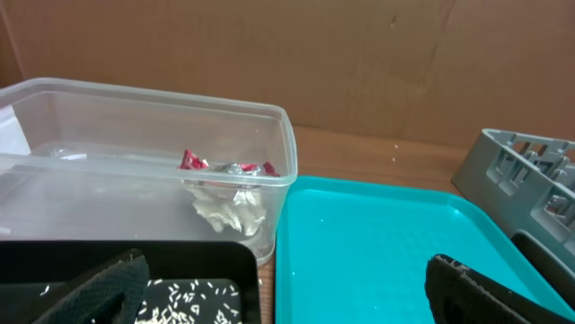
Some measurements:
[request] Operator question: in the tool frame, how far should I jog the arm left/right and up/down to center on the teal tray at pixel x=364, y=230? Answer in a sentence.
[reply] It's 0.096 m right and 0.166 m down in the gripper's frame.
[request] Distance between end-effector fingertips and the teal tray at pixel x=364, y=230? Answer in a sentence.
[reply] From the fingertips, the distance to the teal tray at pixel x=364, y=230 comes to 0.293 m.
